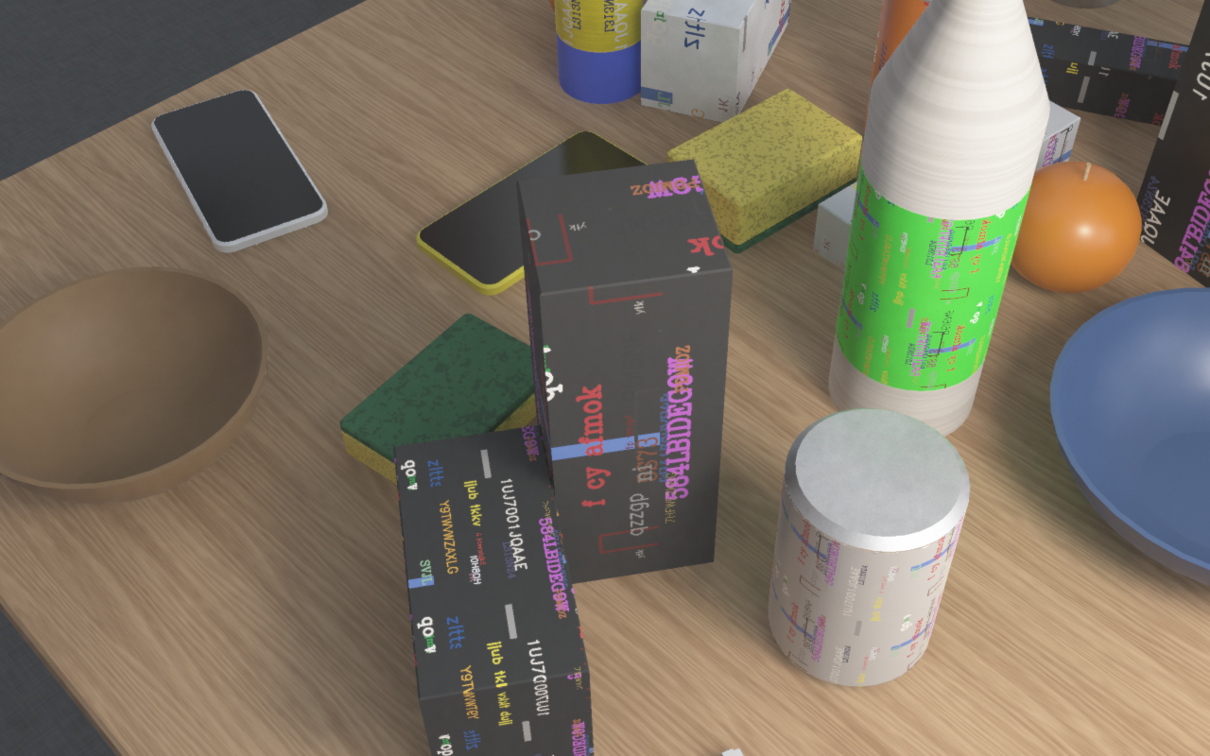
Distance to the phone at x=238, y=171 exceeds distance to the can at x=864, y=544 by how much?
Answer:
32.3 centimeters
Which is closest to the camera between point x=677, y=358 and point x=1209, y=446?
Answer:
point x=677, y=358
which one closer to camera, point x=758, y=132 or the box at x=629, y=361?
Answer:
the box at x=629, y=361
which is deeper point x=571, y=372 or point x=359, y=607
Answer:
point x=359, y=607
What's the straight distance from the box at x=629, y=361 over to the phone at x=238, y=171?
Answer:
40.9 centimeters
